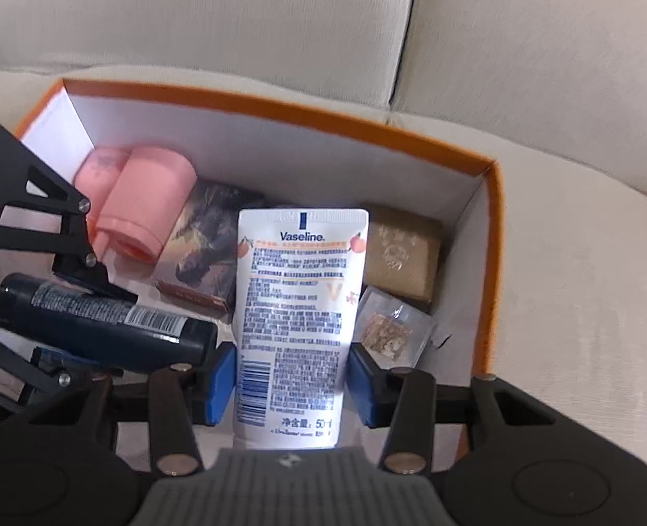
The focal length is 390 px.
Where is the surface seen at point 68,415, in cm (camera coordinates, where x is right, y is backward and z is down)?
(-5.7, -6.8, 3.4)

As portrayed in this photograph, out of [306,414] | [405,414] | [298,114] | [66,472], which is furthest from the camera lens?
[298,114]

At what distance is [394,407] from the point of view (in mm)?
97

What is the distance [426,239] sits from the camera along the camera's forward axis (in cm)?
25.3

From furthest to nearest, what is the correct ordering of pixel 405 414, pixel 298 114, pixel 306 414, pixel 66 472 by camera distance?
pixel 298 114
pixel 306 414
pixel 405 414
pixel 66 472

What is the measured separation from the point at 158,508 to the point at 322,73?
0.437 meters

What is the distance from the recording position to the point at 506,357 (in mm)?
255

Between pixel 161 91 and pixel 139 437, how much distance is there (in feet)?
0.699

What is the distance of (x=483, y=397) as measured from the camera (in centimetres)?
8.2

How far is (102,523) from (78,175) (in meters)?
0.284

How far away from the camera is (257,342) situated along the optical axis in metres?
0.129

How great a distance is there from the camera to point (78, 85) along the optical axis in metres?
0.209

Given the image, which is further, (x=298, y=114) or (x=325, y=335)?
(x=298, y=114)

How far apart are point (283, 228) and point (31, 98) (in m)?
0.474

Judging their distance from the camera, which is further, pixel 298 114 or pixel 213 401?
pixel 298 114

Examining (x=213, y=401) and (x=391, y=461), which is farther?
(x=213, y=401)

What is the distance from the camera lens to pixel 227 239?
255 mm

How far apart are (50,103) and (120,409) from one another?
0.244 metres

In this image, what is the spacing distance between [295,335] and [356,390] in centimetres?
2.8

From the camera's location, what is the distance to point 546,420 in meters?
0.067

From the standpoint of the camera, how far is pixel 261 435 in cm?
12.7

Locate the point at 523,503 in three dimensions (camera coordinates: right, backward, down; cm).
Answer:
(3.1, -4.4, 3.6)

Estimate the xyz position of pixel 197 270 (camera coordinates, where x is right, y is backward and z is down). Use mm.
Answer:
(-82, -242, 5)
